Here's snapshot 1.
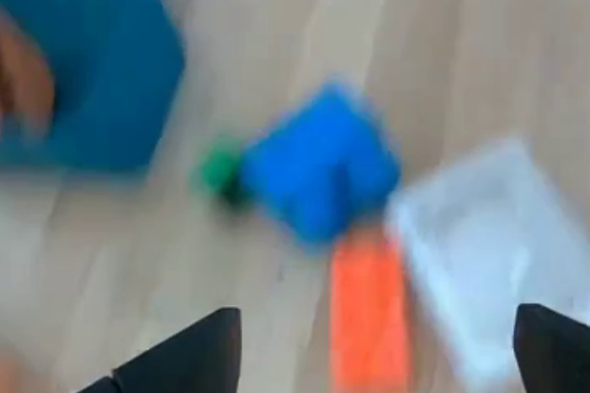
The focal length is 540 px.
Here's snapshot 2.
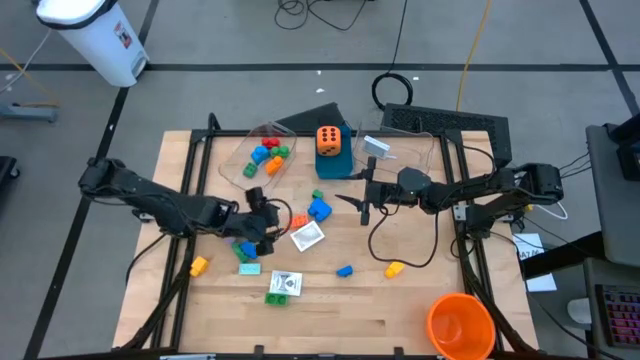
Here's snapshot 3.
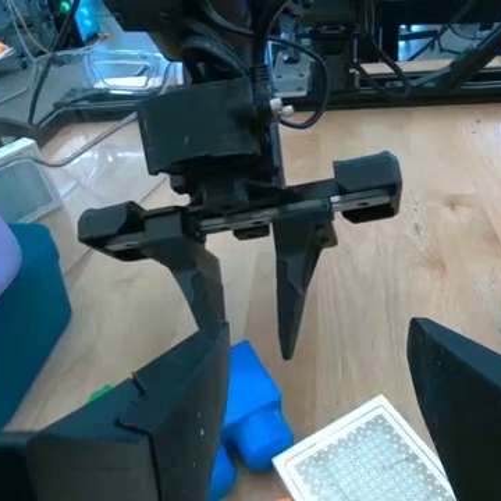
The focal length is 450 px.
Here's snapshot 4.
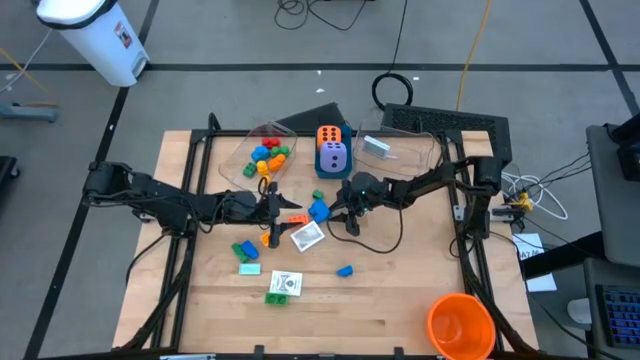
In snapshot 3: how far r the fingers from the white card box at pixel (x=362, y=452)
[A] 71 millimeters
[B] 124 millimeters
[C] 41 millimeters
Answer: B
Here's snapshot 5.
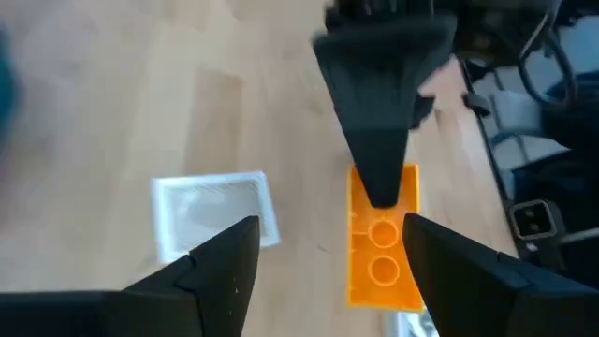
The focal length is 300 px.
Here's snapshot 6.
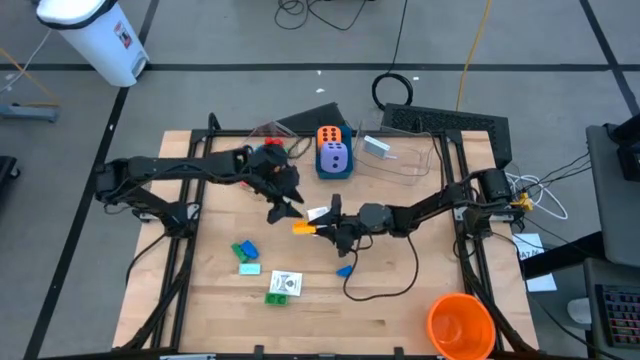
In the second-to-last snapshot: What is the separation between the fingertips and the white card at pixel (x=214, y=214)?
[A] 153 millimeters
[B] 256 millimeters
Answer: A
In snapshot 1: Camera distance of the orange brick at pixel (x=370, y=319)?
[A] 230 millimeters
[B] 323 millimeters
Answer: A
